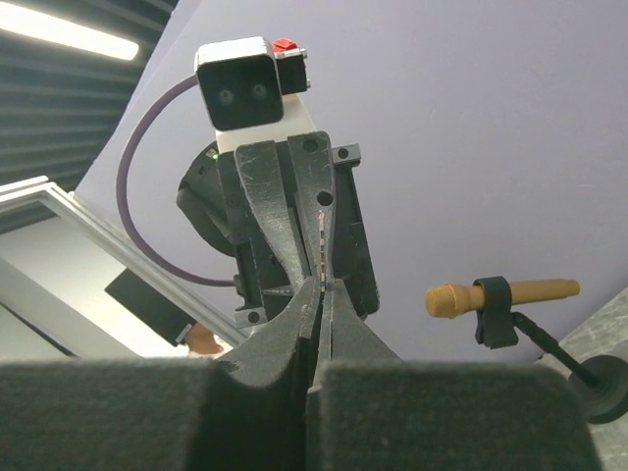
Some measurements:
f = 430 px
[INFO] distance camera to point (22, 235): 329.4 centimetres
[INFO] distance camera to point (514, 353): 82.0 centimetres
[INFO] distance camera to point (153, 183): 83.3 centimetres
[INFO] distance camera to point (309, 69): 72.9 centimetres
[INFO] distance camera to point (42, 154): 312.0 centimetres
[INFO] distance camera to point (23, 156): 298.1 centimetres
